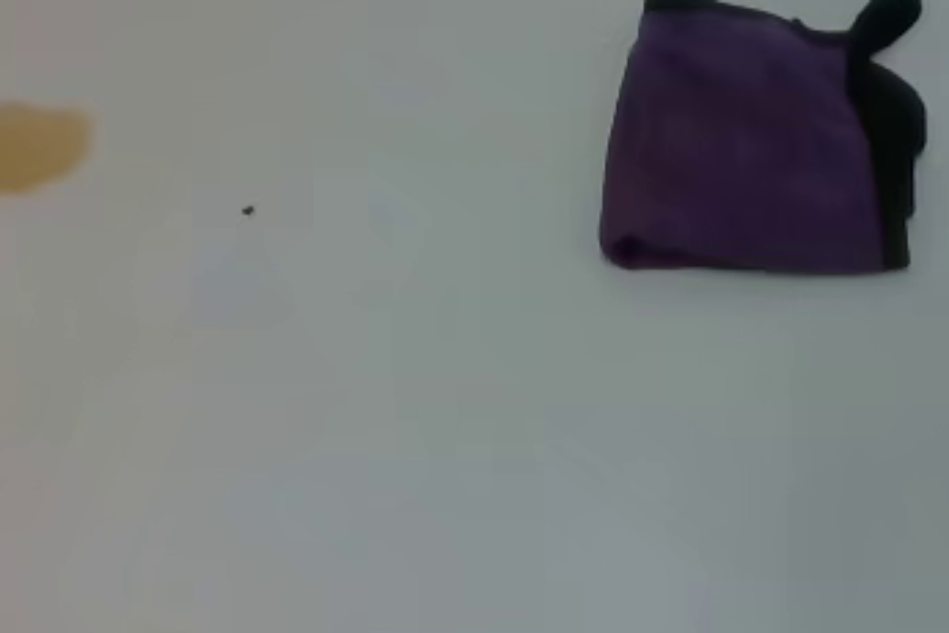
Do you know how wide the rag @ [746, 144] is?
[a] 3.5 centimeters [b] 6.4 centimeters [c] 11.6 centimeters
c
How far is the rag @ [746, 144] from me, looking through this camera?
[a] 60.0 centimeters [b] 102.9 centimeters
a
